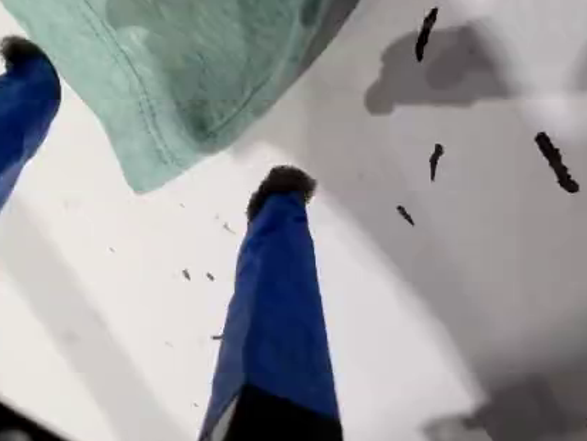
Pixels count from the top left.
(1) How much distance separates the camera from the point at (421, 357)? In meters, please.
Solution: 0.206m
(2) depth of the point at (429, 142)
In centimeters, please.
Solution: 16.7cm
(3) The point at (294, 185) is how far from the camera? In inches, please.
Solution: 7.4in
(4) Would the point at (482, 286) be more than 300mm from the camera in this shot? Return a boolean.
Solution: false
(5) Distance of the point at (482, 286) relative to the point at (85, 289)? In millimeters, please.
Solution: 141mm
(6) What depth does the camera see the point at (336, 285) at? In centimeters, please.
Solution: 20.3cm
